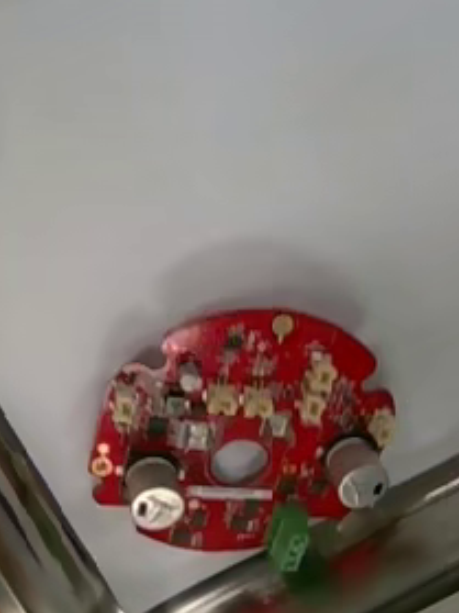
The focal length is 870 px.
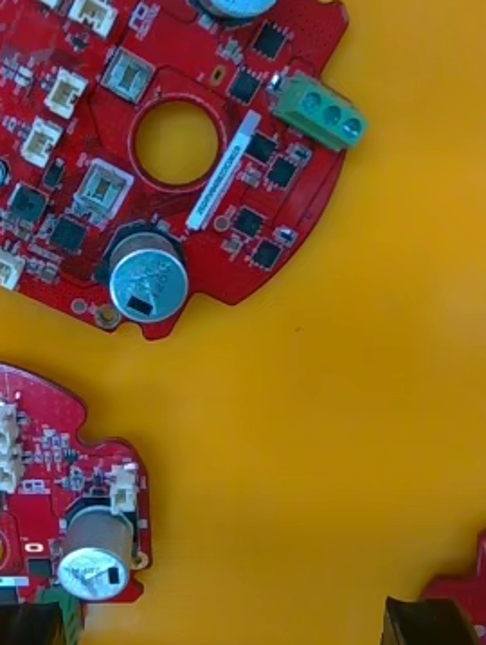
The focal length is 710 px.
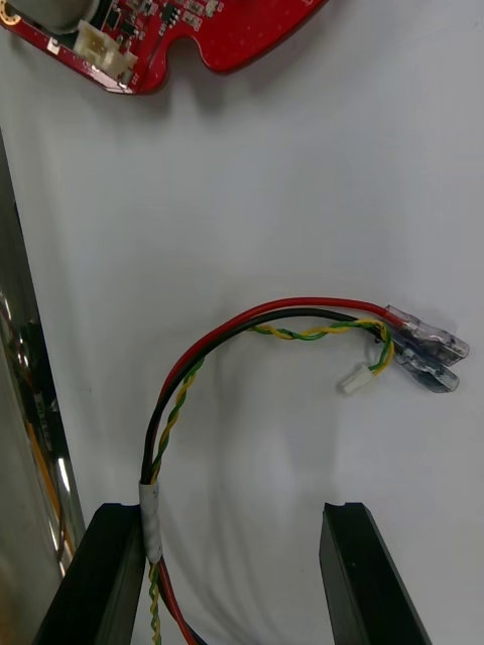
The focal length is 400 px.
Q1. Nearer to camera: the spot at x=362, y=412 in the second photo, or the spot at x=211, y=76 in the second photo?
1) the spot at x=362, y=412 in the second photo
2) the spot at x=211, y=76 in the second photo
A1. 2

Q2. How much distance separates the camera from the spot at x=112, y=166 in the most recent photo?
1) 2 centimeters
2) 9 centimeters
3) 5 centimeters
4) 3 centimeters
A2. 2

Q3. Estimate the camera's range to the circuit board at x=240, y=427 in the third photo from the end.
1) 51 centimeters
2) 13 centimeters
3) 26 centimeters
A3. 3

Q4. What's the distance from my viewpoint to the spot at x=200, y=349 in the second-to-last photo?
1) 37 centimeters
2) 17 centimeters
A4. 2

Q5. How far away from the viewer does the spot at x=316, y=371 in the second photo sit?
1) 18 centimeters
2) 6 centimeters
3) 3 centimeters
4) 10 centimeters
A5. 1

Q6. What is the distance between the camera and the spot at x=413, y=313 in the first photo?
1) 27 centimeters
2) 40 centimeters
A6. 1

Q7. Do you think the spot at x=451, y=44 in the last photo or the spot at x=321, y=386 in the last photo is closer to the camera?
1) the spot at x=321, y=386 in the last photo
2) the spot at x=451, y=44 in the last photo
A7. 2

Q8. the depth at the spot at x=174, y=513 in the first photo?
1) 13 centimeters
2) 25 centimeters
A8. 2

